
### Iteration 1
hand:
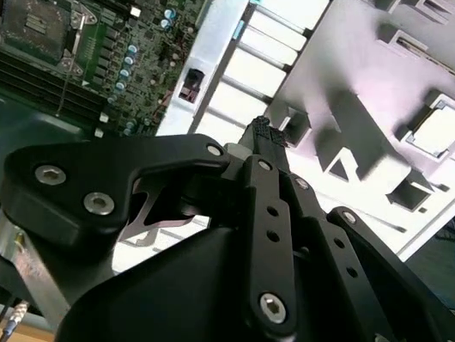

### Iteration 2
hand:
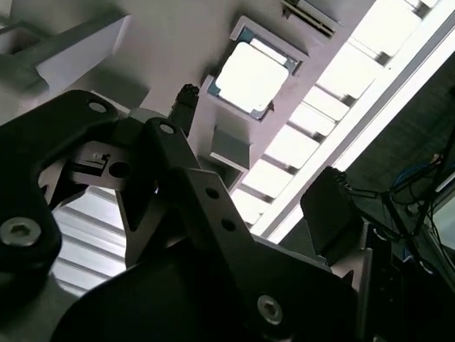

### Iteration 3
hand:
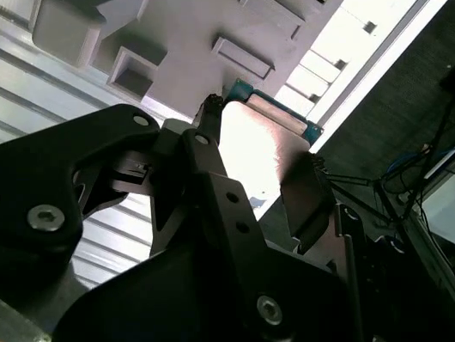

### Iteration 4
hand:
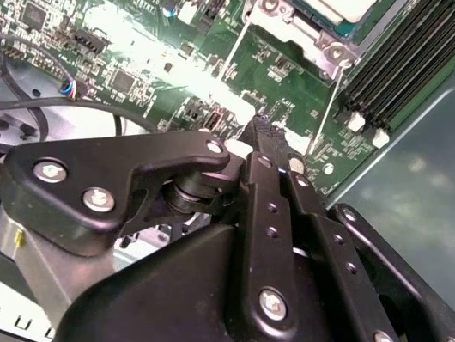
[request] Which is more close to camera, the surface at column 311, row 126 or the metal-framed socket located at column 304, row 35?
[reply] The metal-framed socket located at column 304, row 35.
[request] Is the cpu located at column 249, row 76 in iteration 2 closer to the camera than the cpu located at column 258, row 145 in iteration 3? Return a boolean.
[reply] False
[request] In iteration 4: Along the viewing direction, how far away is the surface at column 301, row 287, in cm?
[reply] 8.1 cm.
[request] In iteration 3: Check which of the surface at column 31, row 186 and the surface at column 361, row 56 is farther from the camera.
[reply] The surface at column 361, row 56.
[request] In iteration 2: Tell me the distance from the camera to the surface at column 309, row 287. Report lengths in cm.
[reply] 8.0 cm.
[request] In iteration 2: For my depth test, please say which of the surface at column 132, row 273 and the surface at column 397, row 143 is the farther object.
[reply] The surface at column 397, row 143.
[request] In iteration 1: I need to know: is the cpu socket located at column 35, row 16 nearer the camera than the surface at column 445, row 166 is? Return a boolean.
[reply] True
